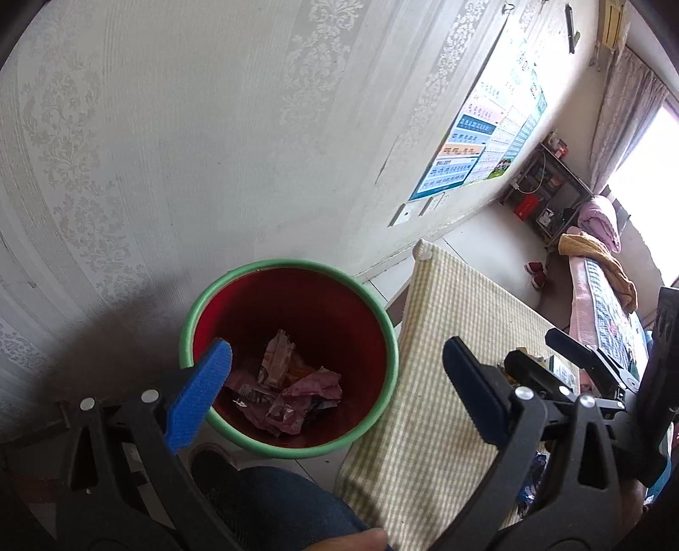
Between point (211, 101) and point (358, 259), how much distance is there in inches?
25.12

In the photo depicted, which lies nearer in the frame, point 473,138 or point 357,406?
point 357,406

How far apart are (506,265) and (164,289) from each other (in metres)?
1.725

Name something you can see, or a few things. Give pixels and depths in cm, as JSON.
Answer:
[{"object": "yellow checked cloth", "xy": [449, 321], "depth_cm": 39.2}]

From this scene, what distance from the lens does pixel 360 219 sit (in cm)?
58.5

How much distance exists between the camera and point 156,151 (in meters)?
0.186

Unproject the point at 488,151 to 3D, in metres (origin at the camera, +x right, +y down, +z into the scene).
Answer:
(0.580, -0.441, 0.819)

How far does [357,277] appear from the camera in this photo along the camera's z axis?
0.887m

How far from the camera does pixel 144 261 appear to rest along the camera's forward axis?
269mm

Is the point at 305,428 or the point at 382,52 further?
the point at 305,428

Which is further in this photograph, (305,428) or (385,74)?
(305,428)

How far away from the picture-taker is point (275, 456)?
19.0cm

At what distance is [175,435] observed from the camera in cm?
5.5

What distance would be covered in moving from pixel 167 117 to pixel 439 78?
1.384 feet

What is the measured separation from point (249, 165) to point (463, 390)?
0.989ft

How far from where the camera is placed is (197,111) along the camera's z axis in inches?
7.33

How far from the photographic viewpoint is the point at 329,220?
50.3cm

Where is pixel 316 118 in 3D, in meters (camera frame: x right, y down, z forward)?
(-0.027, -0.183, 0.288)
